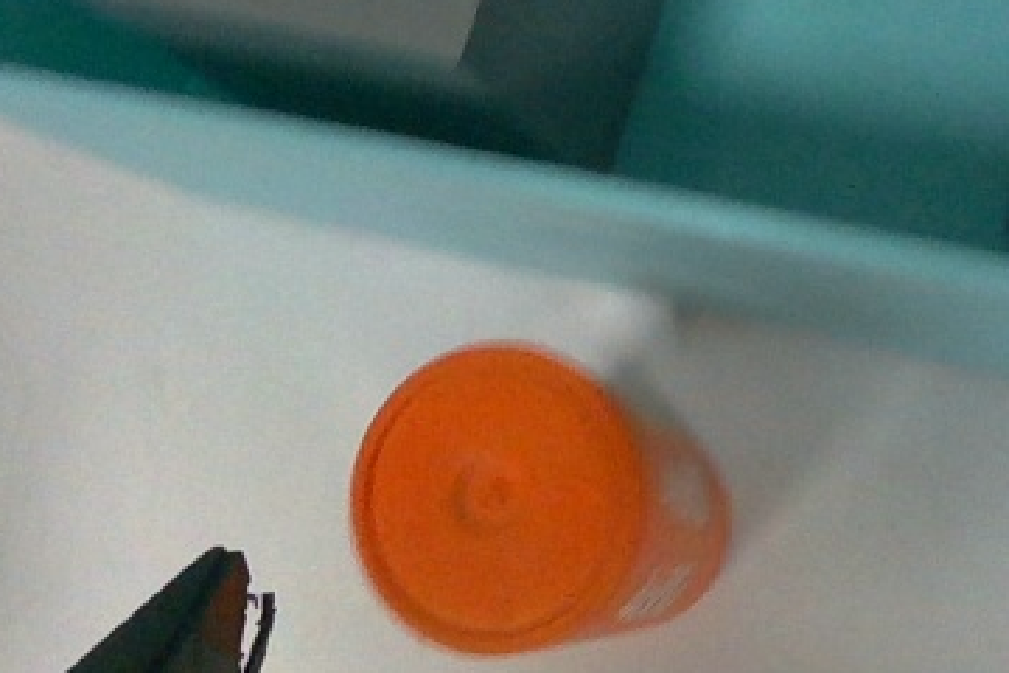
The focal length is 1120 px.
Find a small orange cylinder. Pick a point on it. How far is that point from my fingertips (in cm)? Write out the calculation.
Where the fingertips would meet: at (652, 558), depth ≈ 10.0 cm
Small orange cylinder: at (528, 517), depth ≈ 16.5 cm
Ahead = object depth − fingertip depth = 16.5 − 10.0 = 6.5 cm
Right of the fingertips ≈ -1.3 cm
Down from the fingertips ≈ 0.8 cm
Total distance = √(ahead² + right² + down²) = √(6.5² + (-1.3)² + 0.8²) = 6.7 cm
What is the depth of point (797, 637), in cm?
22.7
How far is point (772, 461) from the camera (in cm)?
23.7
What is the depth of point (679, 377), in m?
0.246
